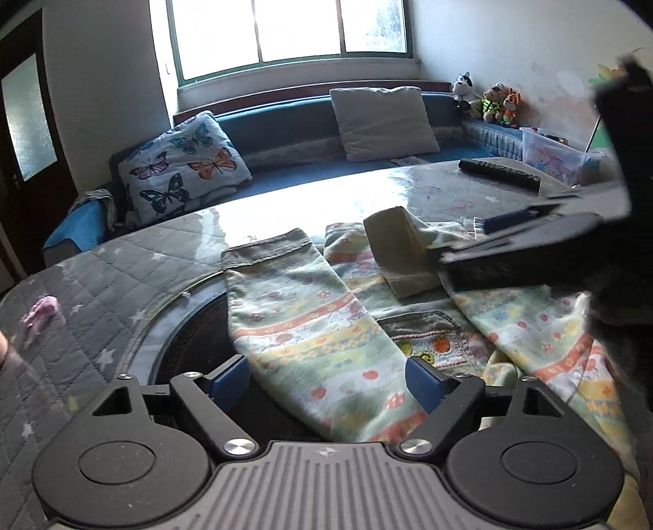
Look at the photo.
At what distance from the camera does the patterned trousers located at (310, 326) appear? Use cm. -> Approximately 24.2 cm
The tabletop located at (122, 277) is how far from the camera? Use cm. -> Approximately 34.2 cm
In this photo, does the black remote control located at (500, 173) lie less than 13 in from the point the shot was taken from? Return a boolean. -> False
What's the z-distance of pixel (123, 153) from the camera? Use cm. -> Approximately 136.2 cm
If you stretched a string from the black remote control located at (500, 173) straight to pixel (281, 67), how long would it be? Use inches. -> Approximately 87.1 in
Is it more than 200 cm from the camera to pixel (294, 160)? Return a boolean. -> False
